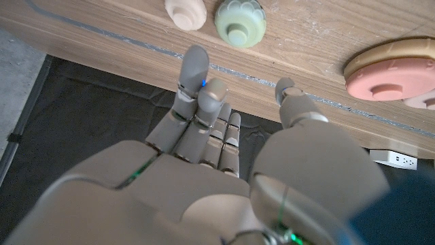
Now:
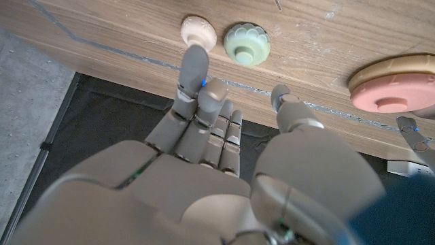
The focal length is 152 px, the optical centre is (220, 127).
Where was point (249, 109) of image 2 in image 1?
[240, 98]
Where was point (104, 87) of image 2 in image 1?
[81, 72]
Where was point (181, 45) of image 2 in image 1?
[166, 23]
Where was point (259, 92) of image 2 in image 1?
[251, 80]
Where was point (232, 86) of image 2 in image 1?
[223, 73]
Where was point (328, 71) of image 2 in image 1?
[324, 56]
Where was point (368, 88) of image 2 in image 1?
[365, 73]
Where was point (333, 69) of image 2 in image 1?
[330, 53]
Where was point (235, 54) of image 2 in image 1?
[227, 32]
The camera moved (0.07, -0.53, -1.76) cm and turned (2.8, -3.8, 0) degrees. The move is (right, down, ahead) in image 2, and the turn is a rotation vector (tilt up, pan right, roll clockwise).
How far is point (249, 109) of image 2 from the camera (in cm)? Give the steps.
Same point in image 1: (240, 98)
Lens distortion: small
With the camera's turn undone = (240, 98) rotated by (-2.8, 3.8, 0) degrees = (250, 105)
Shift in y = 105 - 109 = -4 px, too small to triangulate
Depth ≈ 46.9 cm
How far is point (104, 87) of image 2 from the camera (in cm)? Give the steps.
Same point in image 1: (81, 72)
Lens distortion: small
With the camera's turn undone = (81, 72) rotated by (-2.8, 3.8, 0) degrees = (100, 83)
Shift in x = 100 - 104 = -4 px, too small to triangulate
Depth ≈ 56.8 cm
